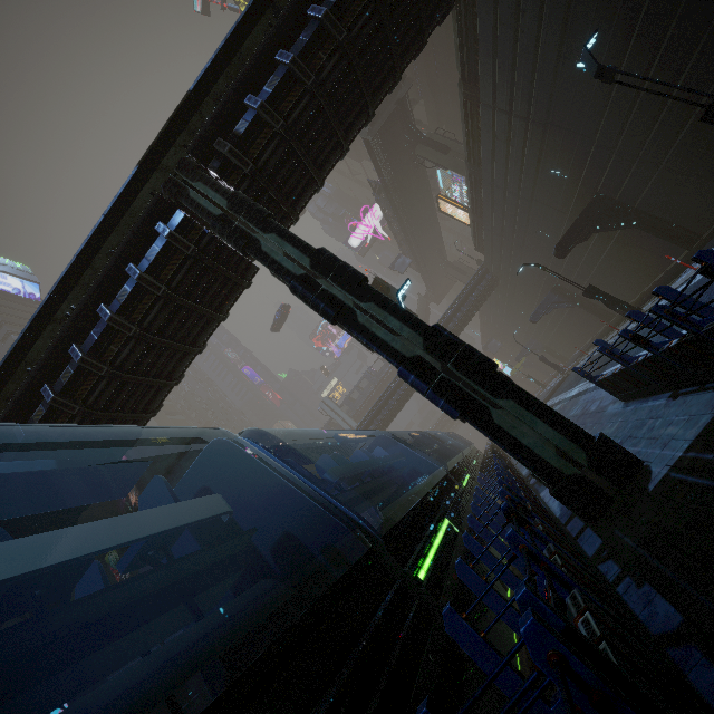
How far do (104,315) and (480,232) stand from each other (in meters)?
29.9

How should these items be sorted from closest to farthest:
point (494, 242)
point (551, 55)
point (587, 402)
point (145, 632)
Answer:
point (145, 632) < point (587, 402) < point (551, 55) < point (494, 242)

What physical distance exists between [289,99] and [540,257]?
24.7 meters

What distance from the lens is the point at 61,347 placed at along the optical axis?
377 inches

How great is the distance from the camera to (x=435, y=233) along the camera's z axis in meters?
49.9

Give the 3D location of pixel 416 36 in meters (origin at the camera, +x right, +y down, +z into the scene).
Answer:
(1.78, -9.55, 10.63)

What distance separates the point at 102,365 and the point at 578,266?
28477mm

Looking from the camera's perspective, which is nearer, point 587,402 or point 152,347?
point 152,347

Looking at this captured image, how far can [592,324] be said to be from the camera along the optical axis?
3189 centimetres

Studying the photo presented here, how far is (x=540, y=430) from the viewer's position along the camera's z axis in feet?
17.9

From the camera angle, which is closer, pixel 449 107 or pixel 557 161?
pixel 557 161

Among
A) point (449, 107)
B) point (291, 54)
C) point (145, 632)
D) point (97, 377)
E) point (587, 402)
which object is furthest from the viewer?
point (449, 107)

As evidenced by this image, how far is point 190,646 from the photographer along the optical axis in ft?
7.18

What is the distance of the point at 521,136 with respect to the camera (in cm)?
1833

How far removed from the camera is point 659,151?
14.3 meters

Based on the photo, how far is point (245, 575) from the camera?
15.0 ft

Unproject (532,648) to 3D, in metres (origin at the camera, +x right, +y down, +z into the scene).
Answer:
(0.74, 1.23, 1.50)

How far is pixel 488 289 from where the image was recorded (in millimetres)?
36344

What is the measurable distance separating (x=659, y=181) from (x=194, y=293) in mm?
19343

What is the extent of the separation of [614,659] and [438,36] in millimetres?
40309

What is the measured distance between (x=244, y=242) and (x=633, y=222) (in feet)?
62.5

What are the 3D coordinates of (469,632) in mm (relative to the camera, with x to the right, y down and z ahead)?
(904, 2216, 2877)

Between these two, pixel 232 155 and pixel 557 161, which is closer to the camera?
pixel 232 155
